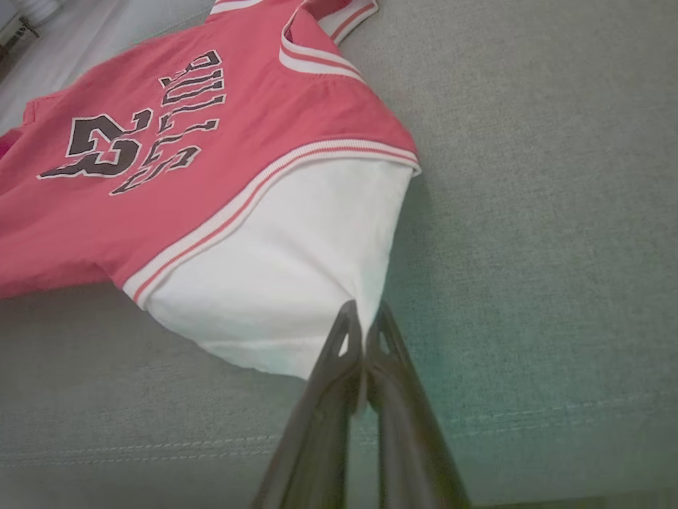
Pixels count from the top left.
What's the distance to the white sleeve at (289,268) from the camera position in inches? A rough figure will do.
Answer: 6
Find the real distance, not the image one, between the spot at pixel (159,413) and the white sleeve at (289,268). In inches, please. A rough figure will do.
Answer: 5
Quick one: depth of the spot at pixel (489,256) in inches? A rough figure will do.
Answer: 7
